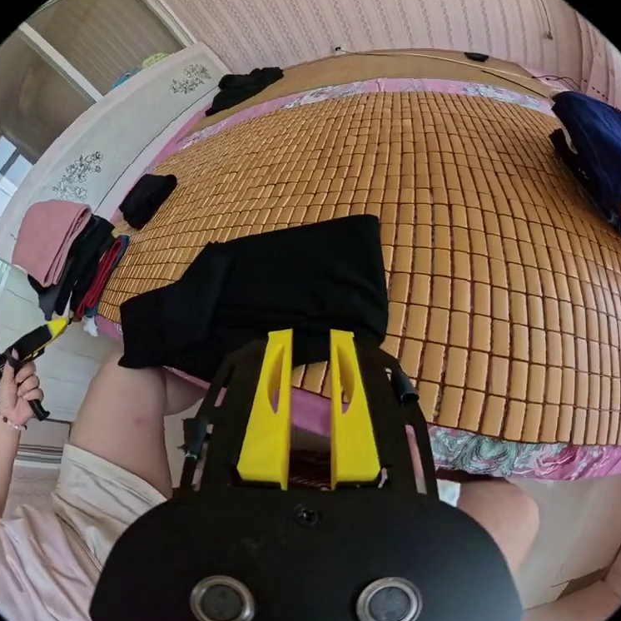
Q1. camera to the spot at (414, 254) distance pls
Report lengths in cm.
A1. About 24.0 centimetres.

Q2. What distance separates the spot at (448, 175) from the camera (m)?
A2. Maybe 0.273 metres.

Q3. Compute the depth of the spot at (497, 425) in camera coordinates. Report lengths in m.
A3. 0.150 metres, roughly.

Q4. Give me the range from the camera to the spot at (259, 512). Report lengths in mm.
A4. It's roughly 40 millimetres from the lens.

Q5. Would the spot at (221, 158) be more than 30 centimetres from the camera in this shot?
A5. yes

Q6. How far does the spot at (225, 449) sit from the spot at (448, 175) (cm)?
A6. roughly 39.1 centimetres

